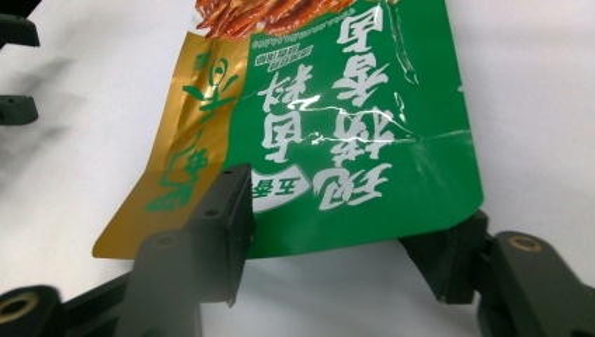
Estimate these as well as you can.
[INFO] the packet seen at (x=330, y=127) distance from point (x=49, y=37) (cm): 36
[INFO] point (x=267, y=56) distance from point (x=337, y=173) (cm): 10
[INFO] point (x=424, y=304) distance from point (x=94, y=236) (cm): 18
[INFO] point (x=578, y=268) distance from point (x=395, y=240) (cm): 5
